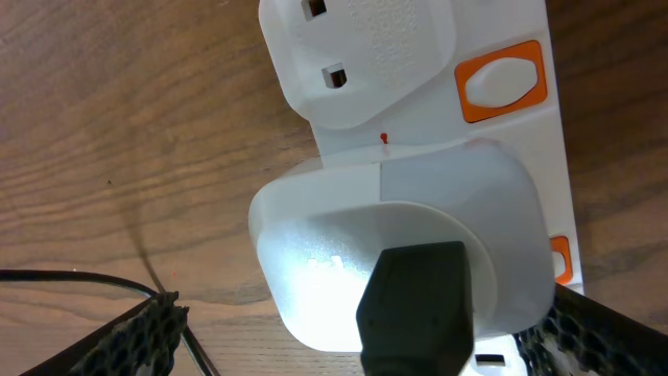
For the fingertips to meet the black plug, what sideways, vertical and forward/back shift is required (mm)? Right: 12mm, up: 36mm, back: 36mm
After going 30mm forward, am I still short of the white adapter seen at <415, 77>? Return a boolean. False
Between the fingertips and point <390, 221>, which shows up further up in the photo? Point <390, 221>
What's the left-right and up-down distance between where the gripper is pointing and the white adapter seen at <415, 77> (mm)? Right: 21mm, up: 61mm
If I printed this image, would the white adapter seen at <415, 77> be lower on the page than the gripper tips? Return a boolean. False
